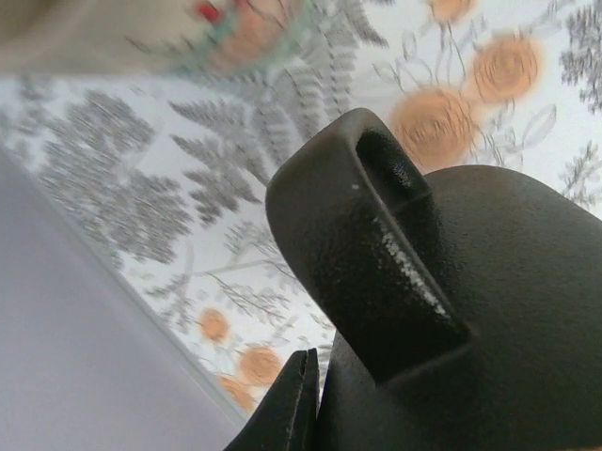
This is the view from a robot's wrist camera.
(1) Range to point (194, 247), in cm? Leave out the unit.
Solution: 24.8
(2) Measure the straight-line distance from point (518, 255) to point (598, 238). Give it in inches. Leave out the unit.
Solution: 0.7
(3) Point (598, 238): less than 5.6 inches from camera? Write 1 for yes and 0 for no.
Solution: 1
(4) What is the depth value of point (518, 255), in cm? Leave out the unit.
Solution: 6.7
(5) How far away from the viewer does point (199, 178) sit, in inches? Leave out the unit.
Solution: 9.2
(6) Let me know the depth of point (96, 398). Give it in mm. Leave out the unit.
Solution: 270
